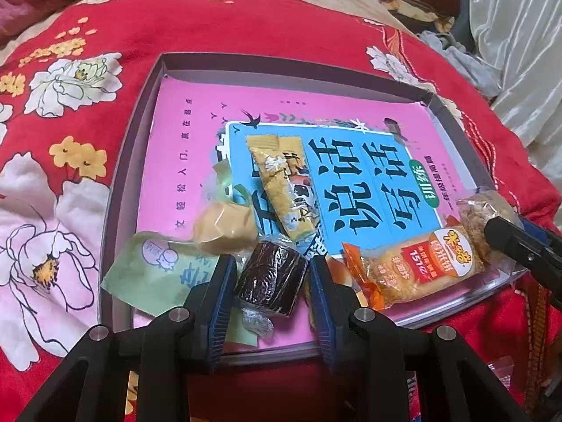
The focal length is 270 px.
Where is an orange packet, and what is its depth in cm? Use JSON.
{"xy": [413, 265], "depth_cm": 13.9}
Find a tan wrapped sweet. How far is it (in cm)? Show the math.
Position in the image: (223, 230)
Opposite edges: (193, 227), (257, 227)
Apparent span = 257 − 193 = 64 px
Real span ≈ 3.2 cm
Depth = focal length × real span / apparent span = 270 × 3.2 / 64 = 13.5 cm
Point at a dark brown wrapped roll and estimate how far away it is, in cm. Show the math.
Position in the image: (272, 281)
Opposite edges: (244, 267), (300, 289)
Apparent span = √((300 − 244)² + (289 − 267)²) = 60 px
Real span ≈ 2.7 cm
Depth = focal length × real span / apparent span = 270 × 2.7 / 60 = 12.2 cm
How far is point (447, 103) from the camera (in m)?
0.330
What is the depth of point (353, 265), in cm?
14.5
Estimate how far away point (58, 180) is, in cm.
13.1
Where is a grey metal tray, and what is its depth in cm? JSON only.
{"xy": [126, 164], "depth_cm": 14.3}
